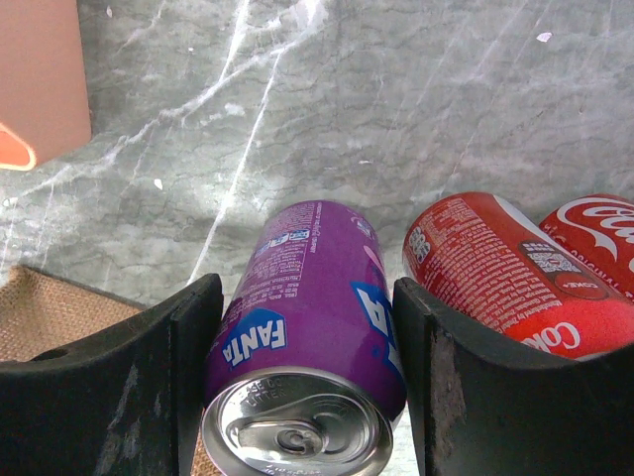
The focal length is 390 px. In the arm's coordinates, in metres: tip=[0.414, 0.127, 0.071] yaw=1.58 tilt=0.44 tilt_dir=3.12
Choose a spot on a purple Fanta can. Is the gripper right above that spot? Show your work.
Purple Fanta can: at (317, 279)
Where the gripper would land: (316, 279)
Offset right in the picture ~ 0.001 m
Offset up in the picture ~ 0.010 m
Picture right, in the arm's axes = (cos(yaw), sin(yaw)) = (cos(1.58), sin(1.58)) = (-0.009, 1.000)
Picture up, in the arm's axes = (-sin(yaw), cos(yaw)) = (-1.000, -0.009)
Move = offset right * picture right + offset up * picture up = 0.001 * (-0.009, 1.000) + 0.010 * (-1.000, -0.009) = (-0.010, 0.001) m
Target = tip + move = (0.414, 0.127) + (-0.010, 0.001) = (0.404, 0.128) m
Length of the move = sqrt((-0.010)**2 + 0.001**2) = 0.010 m
Lined up (within 0.02 m)? 0.010 < 0.02, so yes
